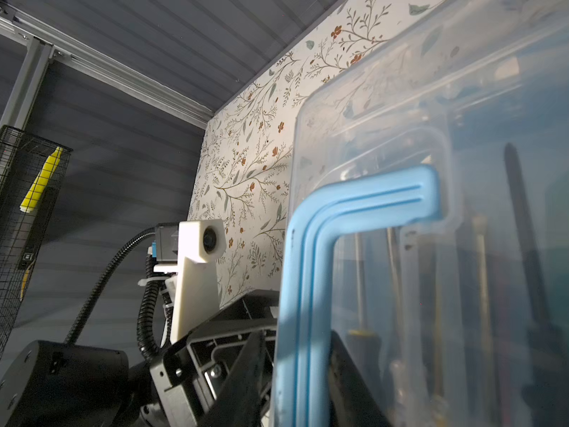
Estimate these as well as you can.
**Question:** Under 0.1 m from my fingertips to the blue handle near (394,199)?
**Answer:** Yep

